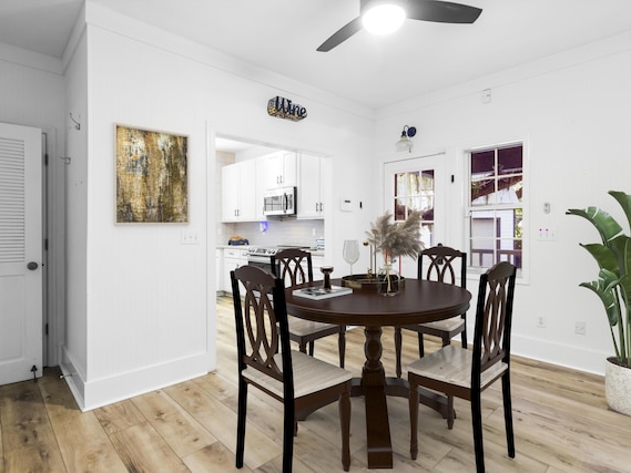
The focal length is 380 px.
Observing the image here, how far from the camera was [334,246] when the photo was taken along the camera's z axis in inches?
174

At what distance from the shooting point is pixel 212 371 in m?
3.16

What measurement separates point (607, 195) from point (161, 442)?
369cm

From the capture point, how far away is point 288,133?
3.81 metres

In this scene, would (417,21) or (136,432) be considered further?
(417,21)

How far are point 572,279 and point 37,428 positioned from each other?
4.10 m

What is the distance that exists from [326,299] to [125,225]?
1.61m

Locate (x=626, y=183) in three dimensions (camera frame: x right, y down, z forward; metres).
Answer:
(2.44, -0.42, 3.06)

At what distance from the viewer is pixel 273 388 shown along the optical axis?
177 cm

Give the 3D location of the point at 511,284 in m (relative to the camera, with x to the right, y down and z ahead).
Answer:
(1.03, 0.25, 2.03)

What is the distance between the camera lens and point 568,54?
3294 mm

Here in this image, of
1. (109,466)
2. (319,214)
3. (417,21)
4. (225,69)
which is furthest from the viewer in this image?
(319,214)

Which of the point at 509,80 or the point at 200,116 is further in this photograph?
the point at 509,80

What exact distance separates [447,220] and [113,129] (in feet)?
10.8

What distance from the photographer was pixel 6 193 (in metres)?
2.91

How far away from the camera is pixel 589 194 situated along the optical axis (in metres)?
3.23

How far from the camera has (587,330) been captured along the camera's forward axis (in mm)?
3252

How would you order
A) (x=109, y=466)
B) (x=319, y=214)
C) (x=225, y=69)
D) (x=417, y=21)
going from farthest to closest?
(x=319, y=214), (x=225, y=69), (x=417, y=21), (x=109, y=466)

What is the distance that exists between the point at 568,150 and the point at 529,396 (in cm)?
208

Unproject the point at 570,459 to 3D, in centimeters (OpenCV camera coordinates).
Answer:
(132, 115, 200)

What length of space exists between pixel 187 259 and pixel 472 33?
2837 mm

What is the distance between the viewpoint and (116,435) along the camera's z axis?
2197 millimetres

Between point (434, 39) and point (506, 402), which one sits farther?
point (434, 39)
